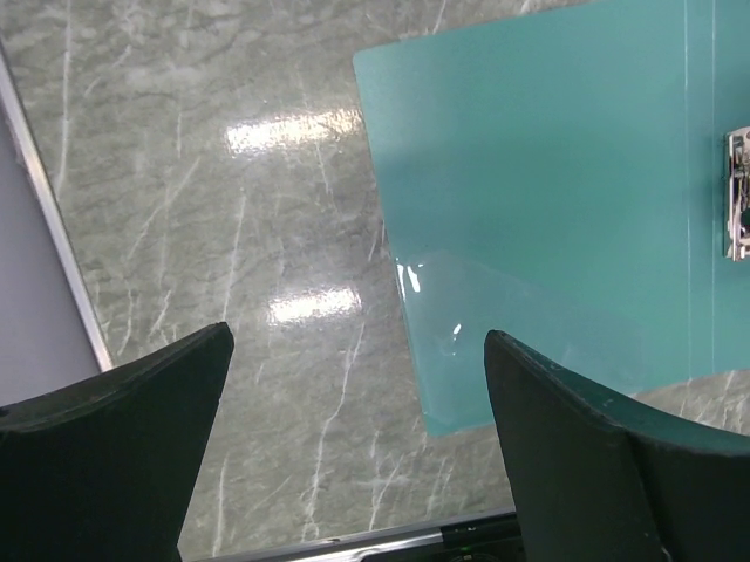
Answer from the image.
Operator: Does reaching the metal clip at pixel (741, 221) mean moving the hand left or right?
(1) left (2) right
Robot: 2
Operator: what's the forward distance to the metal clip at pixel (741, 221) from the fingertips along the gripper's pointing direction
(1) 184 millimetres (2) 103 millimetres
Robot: 1
